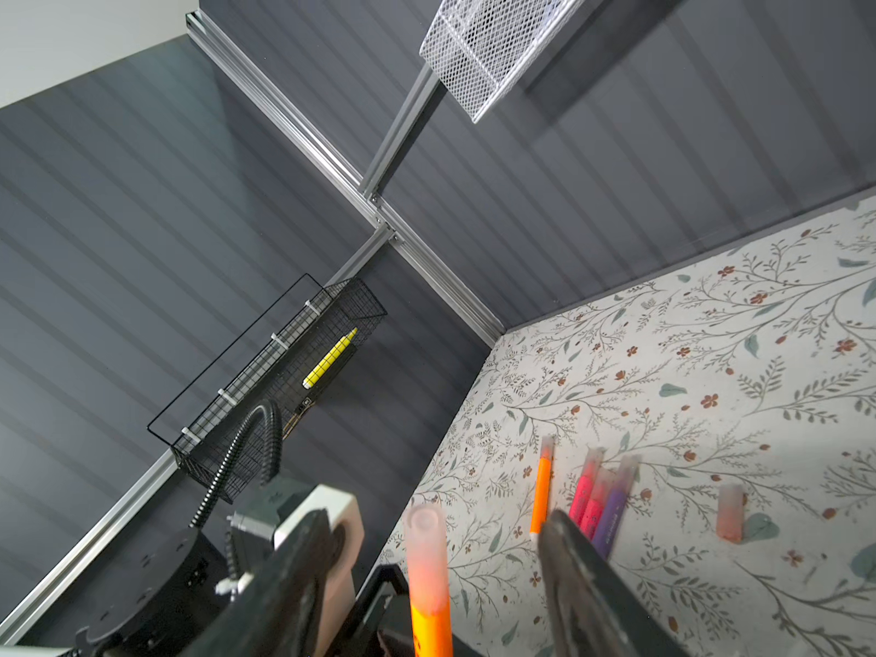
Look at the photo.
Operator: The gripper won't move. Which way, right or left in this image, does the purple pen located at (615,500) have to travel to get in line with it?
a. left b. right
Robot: a
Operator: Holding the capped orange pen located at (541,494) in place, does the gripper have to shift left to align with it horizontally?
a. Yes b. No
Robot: b
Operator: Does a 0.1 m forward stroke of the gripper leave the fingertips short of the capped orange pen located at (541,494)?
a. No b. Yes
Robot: b
